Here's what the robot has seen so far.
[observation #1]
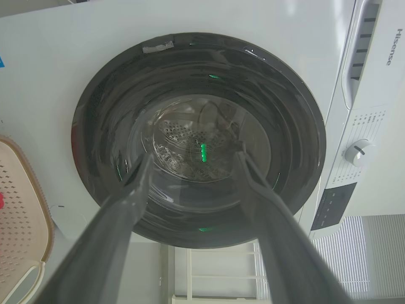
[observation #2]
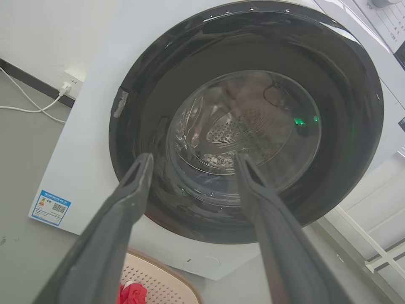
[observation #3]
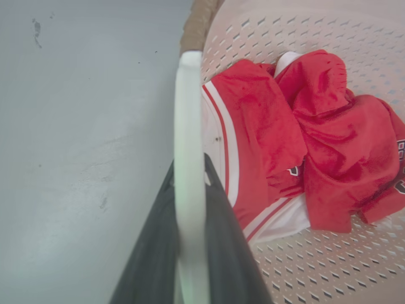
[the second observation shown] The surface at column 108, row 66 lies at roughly 33.1cm from the camera.
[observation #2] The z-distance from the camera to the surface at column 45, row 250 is 51.4cm.
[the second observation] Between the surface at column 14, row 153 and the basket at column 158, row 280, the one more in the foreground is the basket at column 158, row 280.
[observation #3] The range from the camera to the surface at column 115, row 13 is 21.6cm.
